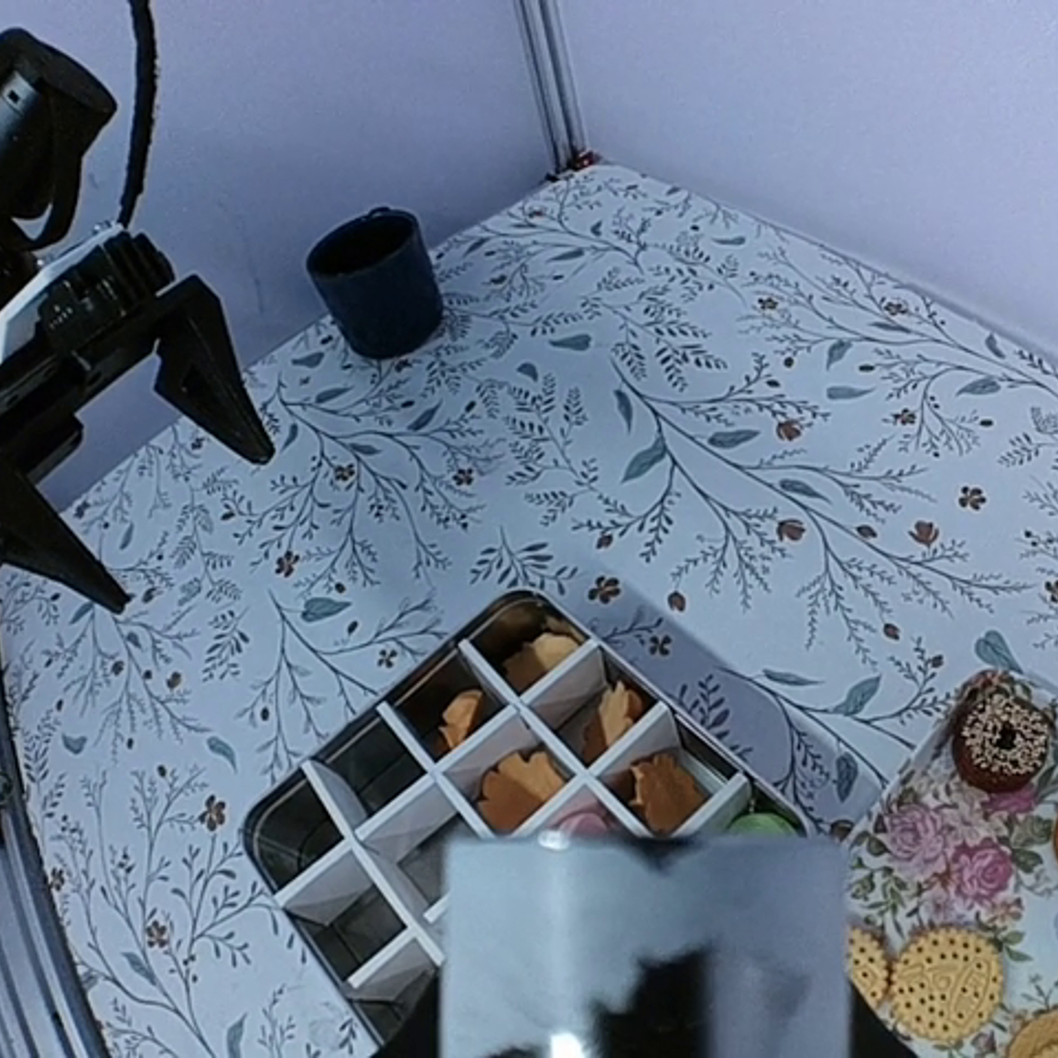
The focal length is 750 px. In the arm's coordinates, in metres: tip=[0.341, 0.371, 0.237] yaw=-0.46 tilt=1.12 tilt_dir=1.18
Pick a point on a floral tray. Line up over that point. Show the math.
Floral tray: pixel (948, 854)
Spot straight below the gripper: (636, 908)
Gap right in the image ≈ 0.104 m
Gap up in the image ≈ 0.046 m
Image right, in the arm's axes = (cos(yaw), sin(yaw)) = (cos(-0.46), sin(-0.46)) = (0.896, -0.444)
Image up, in the arm's axes = (-sin(yaw), cos(yaw)) = (0.444, 0.896)
Move = gap right × image right + gap up × image up = 0.104 × (0.896, -0.444) + 0.046 × (0.444, 0.896) = (0.114, -0.005) m
Goal = tip + move = (0.341, 0.371) + (0.114, -0.005) = (0.455, 0.366) m
Distance to move = √(0.114² + (-0.005)²) = 0.114 m
Lined up before the move (within 0.02 m)? 0.114 ≥ 0.02, so no
